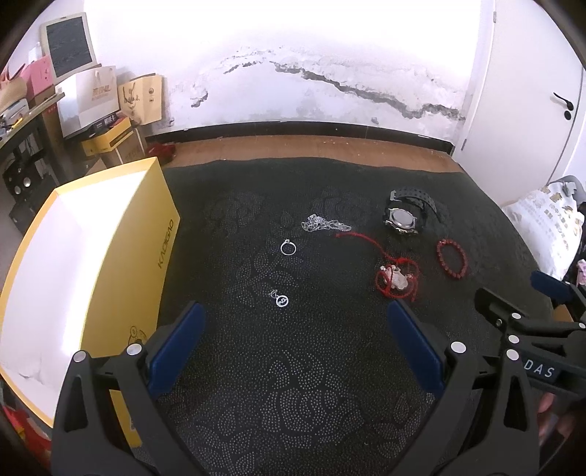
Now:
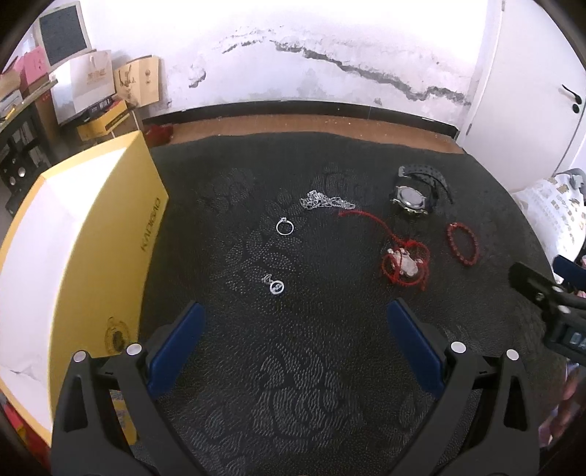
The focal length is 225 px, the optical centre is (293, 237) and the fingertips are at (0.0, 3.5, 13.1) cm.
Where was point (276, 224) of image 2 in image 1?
[280, 245]
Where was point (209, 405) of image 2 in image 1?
[221, 405]
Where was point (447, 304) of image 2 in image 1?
[436, 314]
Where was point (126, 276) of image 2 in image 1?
[145, 290]
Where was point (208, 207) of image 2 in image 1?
[218, 228]
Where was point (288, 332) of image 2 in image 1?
[292, 339]
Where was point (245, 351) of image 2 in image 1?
[255, 356]
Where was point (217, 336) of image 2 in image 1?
[229, 344]
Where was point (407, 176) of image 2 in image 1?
[398, 199]
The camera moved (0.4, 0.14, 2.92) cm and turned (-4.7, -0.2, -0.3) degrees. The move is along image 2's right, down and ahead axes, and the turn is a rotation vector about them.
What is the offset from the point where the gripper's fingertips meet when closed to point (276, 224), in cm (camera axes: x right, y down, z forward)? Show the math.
Same point in image 1: (280, 245)
Lens distortion: small
Corrected for the turn = (280, 245) rotated by (4.7, 0.2, 0.3) degrees = (281, 226)
Parallax in x = 281 - 276 = 5 px, too small to triangulate
Estimated depth ≈ 24.9 cm
Right of the camera = (x - centre x) * depth / focal length = (276 - 293) * 24.9 / 225 = -1.9 cm
Down from the camera = (y - centre y) * depth / focal length = (224 - 237) * 24.9 / 225 = -1.4 cm
From the fingertips = (right, down, depth) - fingertips = (-1.9, -1.4, 24.9) - (0.0, 3.5, 13.1) = (-1.9, -4.9, 11.8) cm
Between the fingers? no
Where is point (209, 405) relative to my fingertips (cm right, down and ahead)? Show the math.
Same point in image 1: (221, 405)
Lens distortion: large, but it has little effect on this depth
Corrected for the turn = (221, 405) rotated by (4.7, 0.2, 0.3) degrees = (225, 377)
Parallax in y = 377 - 405 = -28 px
Pixels from centre = 377 - 237 = 140 px
Depth = (focal length * move down - pixels from centre * move ahead) / parallax = (225 * 0.14 - 140 * 2.92) / (-28) = (31.5 - 408.8) / (-28) = -377.3 / (-28) = 13.5 cm
Right of the camera ≈ -6.9 cm
Down from the camera ≈ 13.7 cm
From the fingertips = (right, down, depth) - fingertips = (-6.9, 13.7, 13.5) - (0.0, 3.5, 13.1) = (-6.9, 10.2, 0.4) cm
Between the fingers? no
